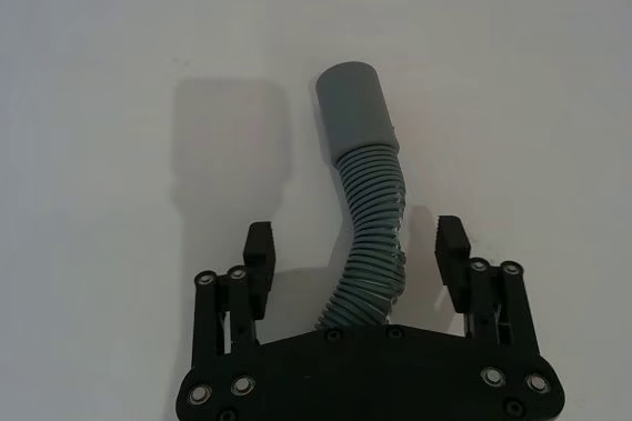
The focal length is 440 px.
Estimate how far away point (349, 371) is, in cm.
10.8
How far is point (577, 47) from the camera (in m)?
0.24
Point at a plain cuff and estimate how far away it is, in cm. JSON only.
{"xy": [353, 107], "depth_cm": 18.2}
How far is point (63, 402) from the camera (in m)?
0.15
